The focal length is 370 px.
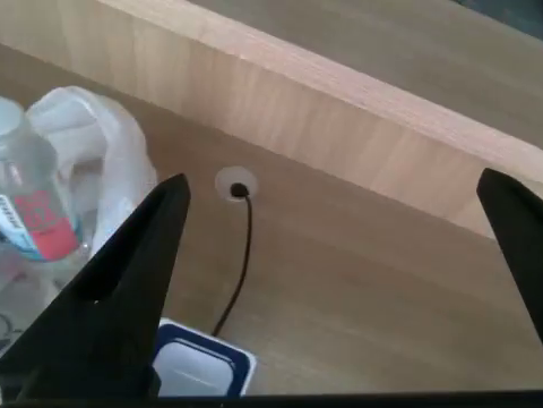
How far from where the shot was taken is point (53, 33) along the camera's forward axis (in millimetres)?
512

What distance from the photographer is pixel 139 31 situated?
0.470 m

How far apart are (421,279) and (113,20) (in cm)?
52.7

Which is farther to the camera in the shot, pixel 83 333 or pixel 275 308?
pixel 275 308

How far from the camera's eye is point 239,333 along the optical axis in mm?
407

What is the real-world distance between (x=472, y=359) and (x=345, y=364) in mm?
177

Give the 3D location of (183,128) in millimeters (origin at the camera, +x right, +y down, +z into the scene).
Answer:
(-125, -110, 546)

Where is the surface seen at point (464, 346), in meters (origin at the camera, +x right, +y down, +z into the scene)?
(0.253, 0.186, 0.458)

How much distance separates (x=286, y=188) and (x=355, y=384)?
269mm

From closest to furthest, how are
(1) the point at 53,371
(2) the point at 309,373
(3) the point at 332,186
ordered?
(1) the point at 53,371 → (2) the point at 309,373 → (3) the point at 332,186

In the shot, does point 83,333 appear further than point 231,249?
No

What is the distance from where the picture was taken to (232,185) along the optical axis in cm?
51.9

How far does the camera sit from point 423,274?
19.95 inches

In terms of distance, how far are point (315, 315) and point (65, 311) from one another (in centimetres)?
39.4

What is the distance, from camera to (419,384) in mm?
422

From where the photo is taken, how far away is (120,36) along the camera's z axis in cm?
48.4

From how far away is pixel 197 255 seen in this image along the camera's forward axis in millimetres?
449

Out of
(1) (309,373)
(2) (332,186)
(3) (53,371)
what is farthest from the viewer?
(2) (332,186)

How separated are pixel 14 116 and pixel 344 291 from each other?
37.8 cm

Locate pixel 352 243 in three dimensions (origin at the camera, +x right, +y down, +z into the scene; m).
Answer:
(0.116, 0.054, 0.510)

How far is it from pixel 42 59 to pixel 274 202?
0.387 metres

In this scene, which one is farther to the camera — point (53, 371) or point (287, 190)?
point (287, 190)

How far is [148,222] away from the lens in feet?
0.324
